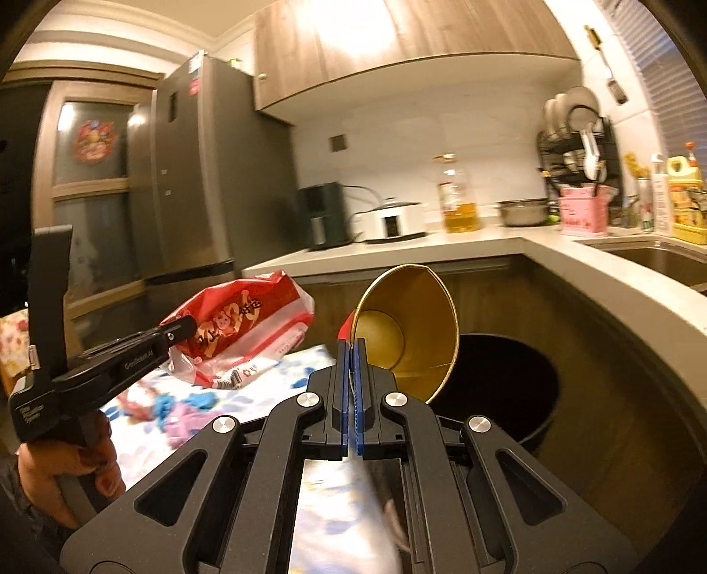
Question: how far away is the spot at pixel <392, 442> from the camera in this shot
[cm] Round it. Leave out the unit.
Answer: 7

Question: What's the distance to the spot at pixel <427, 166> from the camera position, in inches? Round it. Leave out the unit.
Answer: 47

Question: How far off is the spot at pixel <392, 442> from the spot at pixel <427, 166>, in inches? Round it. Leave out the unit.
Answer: 53

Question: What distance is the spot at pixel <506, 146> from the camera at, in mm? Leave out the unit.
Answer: 1035

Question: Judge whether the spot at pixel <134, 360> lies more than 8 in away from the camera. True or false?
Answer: False

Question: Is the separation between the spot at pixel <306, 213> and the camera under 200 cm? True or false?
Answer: True

